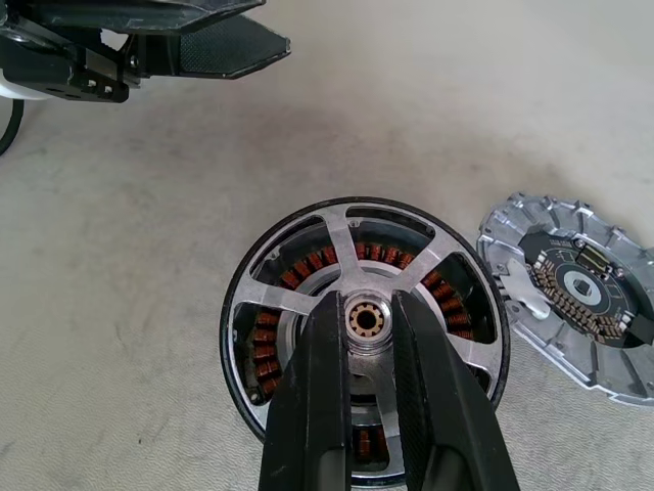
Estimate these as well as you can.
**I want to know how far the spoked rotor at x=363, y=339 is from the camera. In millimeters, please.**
Roughly 101mm

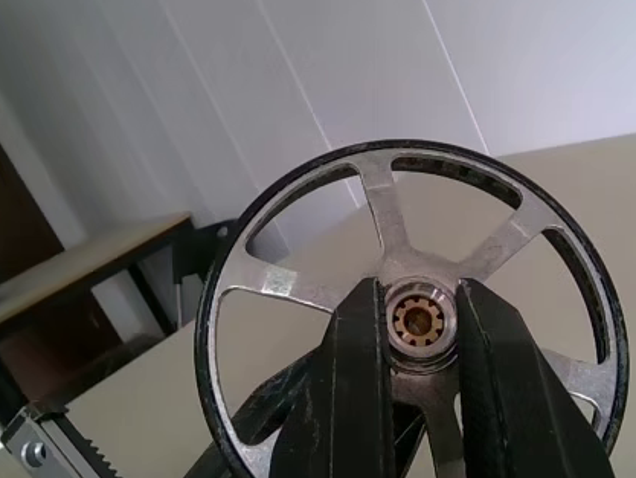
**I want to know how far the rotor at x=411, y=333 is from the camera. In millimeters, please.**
Roughly 97mm

